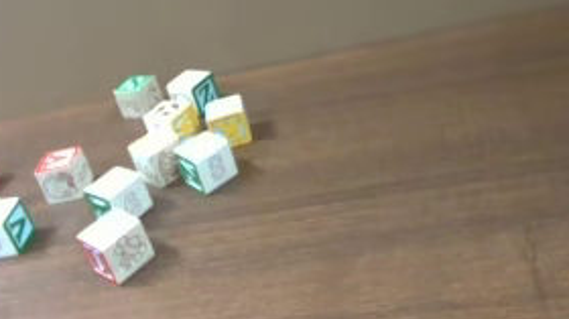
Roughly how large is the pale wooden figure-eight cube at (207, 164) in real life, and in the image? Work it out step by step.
True size ≈ 4.0 cm
Edge pixels: (193, 137), (219, 188)
Size in the image = sqrt((219 - 193)^2 + (188 - 137)^2) = 57 px
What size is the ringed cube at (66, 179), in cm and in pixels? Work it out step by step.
True size ≈ 3.9 cm
Edge pixels: (53, 152), (76, 198)
Size in the image = sqrt((76 - 53)^2 + (198 - 152)^2) = 51 px
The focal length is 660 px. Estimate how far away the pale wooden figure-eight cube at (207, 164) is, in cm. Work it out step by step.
Depth = focal length * true size / size in the image = 660 * 4.0 / 57 = 46.3 cm
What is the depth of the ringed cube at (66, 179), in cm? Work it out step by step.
Depth = focal length * true size / size in the image = 660 * 3.9 / 51 = 50.5 cm
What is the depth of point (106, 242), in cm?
39.5
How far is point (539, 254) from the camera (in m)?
0.342
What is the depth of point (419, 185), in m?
0.417
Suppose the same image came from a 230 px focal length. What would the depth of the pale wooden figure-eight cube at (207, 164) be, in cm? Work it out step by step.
Depth = focal length * true size / size in the image = 230 * 4.0 / 57 = 16.1 cm
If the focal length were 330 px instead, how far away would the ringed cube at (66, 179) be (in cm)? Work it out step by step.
Depth = focal length * true size / size in the image = 330 * 3.9 / 51 = 25.2 cm
